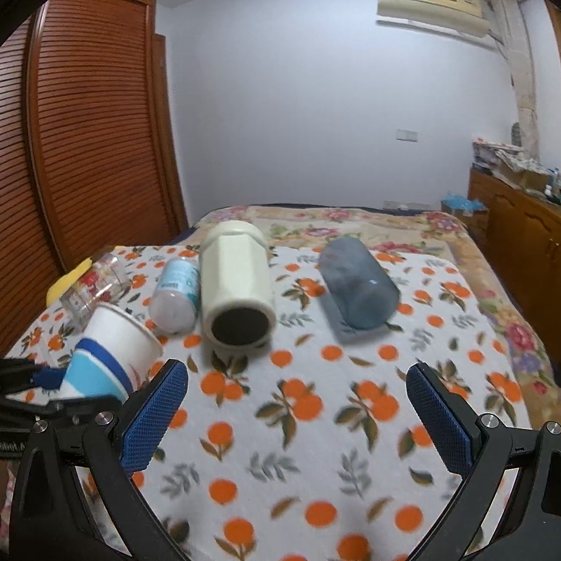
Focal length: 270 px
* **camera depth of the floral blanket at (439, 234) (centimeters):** 109.1
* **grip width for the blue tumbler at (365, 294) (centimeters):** 6.1
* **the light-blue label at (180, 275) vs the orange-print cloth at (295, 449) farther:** light-blue label
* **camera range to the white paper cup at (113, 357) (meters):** 0.147
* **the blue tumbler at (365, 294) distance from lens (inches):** 9.7
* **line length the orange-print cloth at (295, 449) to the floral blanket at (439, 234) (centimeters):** 118.8
